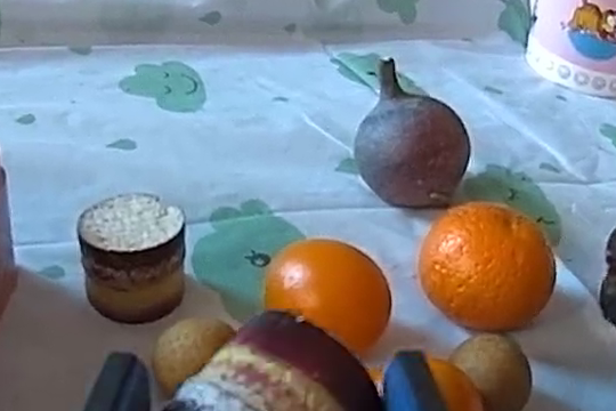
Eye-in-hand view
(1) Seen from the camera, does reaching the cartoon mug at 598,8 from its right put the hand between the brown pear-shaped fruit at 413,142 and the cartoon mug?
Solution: no
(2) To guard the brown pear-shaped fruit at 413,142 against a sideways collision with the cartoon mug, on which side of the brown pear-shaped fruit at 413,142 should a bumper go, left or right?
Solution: right
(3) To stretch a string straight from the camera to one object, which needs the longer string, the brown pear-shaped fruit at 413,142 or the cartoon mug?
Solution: the cartoon mug
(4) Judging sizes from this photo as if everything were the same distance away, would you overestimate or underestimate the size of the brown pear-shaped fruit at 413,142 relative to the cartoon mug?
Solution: overestimate
